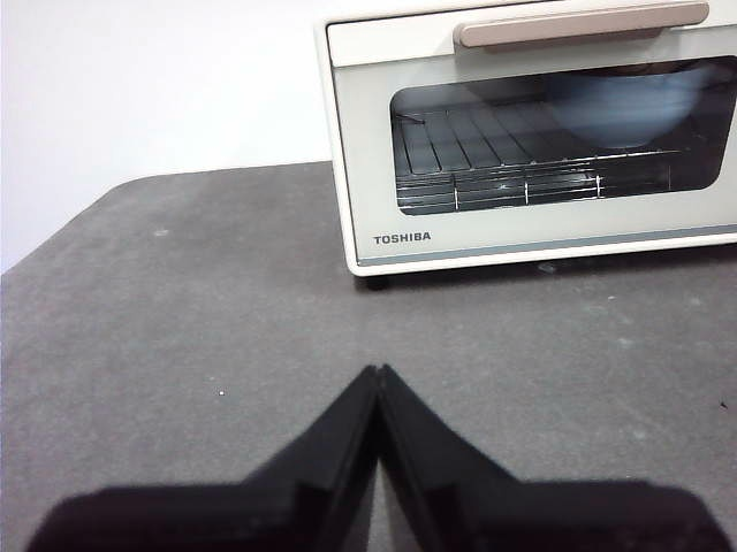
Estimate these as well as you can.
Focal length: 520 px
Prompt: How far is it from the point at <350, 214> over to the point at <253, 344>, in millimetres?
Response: The distance is about 117 millimetres.

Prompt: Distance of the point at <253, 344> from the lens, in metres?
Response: The depth is 0.378 metres.

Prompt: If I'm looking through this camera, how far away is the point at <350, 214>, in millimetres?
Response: Close to 370 millimetres.

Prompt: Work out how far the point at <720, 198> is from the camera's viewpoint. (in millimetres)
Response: Roughly 369 millimetres from the viewpoint.

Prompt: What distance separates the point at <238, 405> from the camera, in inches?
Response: Somewhere near 12.8 inches.

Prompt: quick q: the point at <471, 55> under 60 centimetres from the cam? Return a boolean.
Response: true

